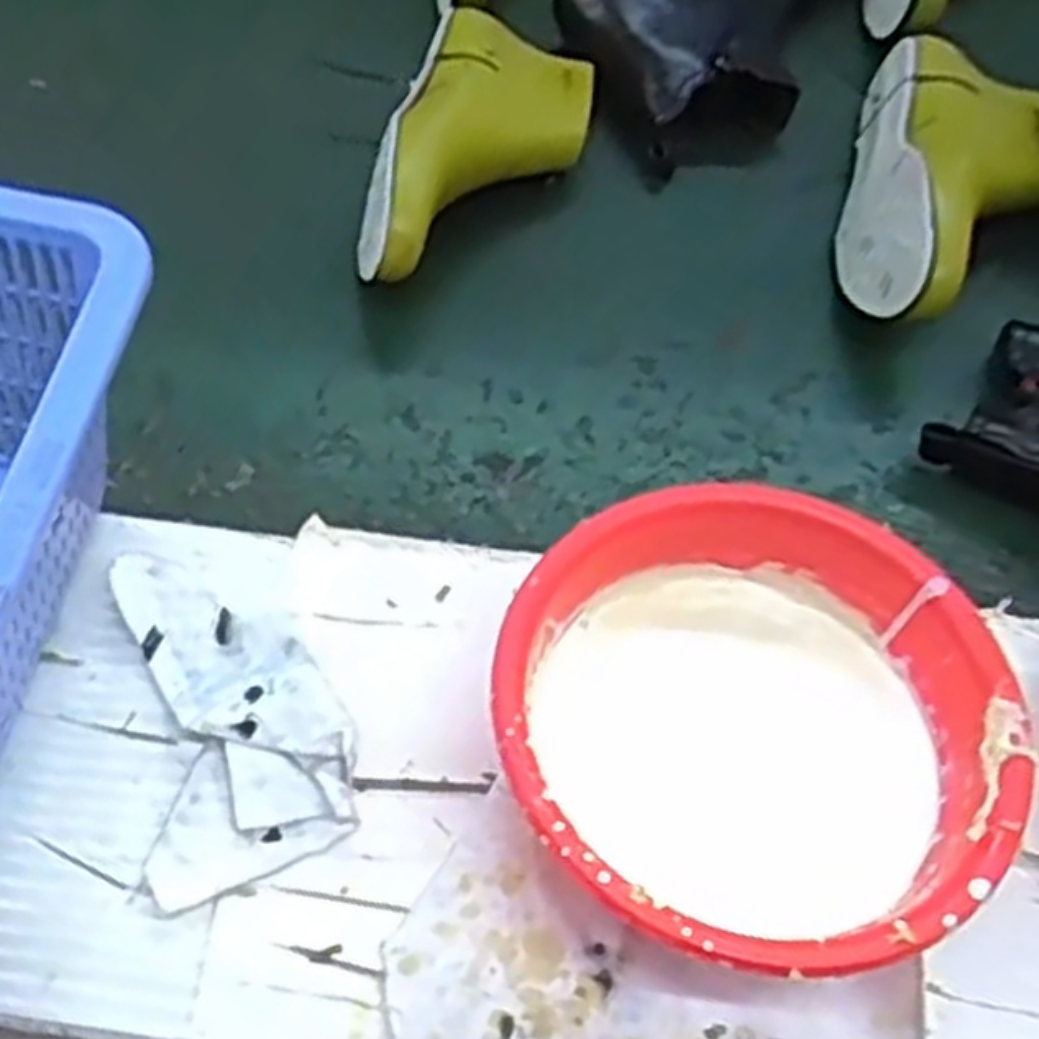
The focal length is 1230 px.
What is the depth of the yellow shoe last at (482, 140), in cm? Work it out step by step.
Edges: (500, 19), (366, 284)
Actual size: about 17.2 cm
Size in the image = sqrt((500 - 366)^2 + (284 - 19)^2) = 297 px
Distance from the camera = focal length * actual size / size in the image = 1230 * 17.2 / 297 = 71.2 cm
